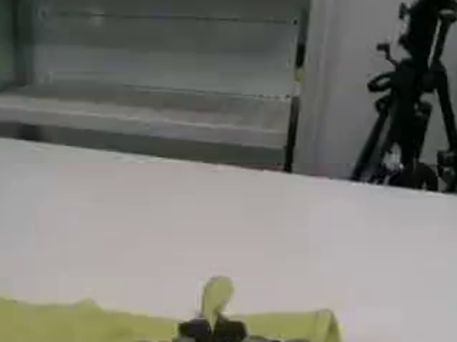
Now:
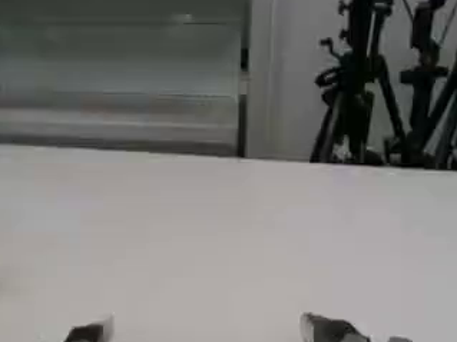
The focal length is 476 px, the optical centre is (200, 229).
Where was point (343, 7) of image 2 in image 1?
[404, 12]
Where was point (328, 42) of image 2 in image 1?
[385, 47]
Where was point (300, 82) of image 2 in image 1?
[351, 85]
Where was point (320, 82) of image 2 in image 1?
[372, 87]
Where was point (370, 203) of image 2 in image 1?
[434, 236]
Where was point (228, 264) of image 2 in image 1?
[288, 299]
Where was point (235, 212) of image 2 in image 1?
[292, 237]
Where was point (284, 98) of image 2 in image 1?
[333, 100]
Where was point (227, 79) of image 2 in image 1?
[278, 79]
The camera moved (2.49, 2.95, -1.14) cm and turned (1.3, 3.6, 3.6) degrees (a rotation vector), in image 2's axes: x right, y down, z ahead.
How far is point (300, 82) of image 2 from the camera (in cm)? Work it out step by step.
Same point in image 1: (351, 85)
Lens distortion: small
Without the rotation = (351, 85) rotated by (-1.3, -3.6, -3.6) degrees = (309, 91)
Shift in x = 309 - 300 = 9 px, too small to triangulate
Depth ~ 142.4 cm
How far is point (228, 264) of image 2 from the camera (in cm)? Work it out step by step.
Same point in image 1: (288, 299)
Lens distortion: small
Without the rotation = (288, 299) rotated by (-1.3, -3.6, -3.6) degrees = (262, 305)
Shift in y = 305 - 264 = 41 px
Pixels from centre = 305 - 229 = 76 px
Depth = (focal length * move down - pixels from centre * move ahead) / shift = (476 * 2.95 - 76 * (-1.14)) / 41 = (1404.2 - (-86.64)) / 41 = 1490.84 / 41 = 36.4 cm
